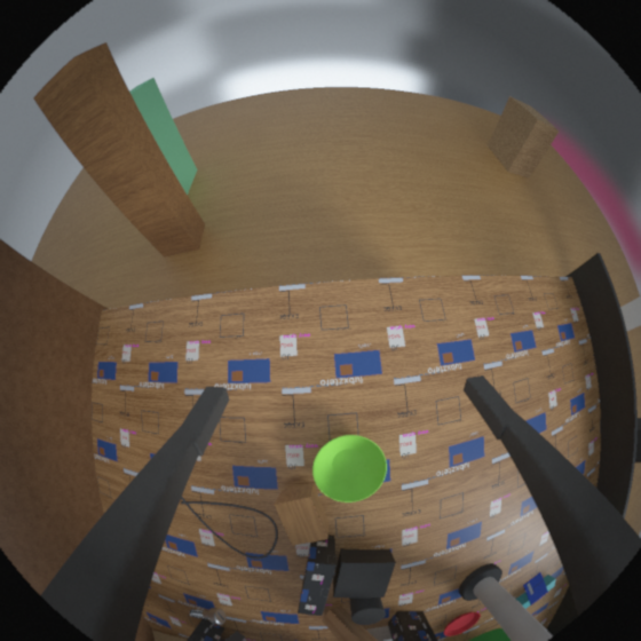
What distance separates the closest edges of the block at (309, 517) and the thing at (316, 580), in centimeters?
1.4
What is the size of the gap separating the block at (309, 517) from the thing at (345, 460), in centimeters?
1.0
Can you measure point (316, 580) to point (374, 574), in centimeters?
9.2
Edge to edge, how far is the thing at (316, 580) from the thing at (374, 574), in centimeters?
1.2
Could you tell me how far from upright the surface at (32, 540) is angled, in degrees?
0
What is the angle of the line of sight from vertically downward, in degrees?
19
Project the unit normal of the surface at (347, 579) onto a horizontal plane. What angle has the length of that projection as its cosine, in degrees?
90
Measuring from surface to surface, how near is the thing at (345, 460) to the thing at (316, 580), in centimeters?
7.6
